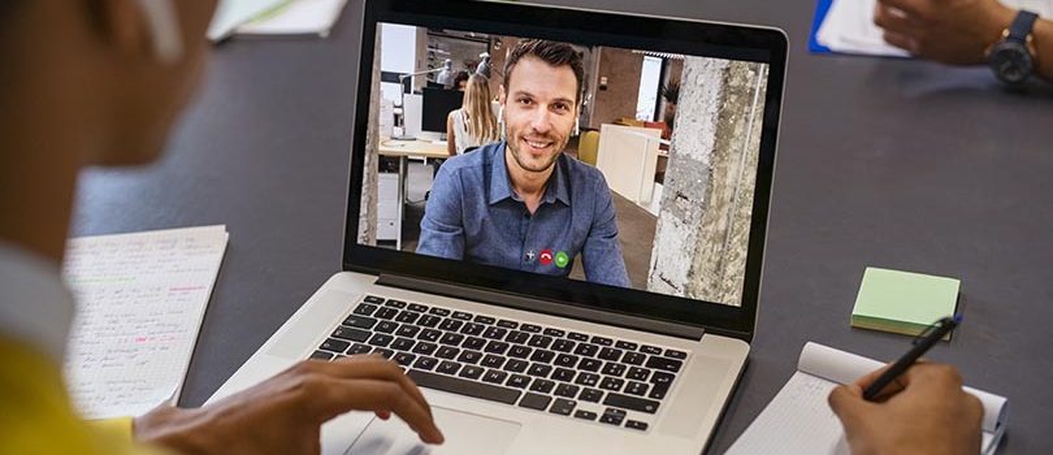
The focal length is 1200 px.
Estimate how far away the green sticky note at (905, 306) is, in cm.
114.6
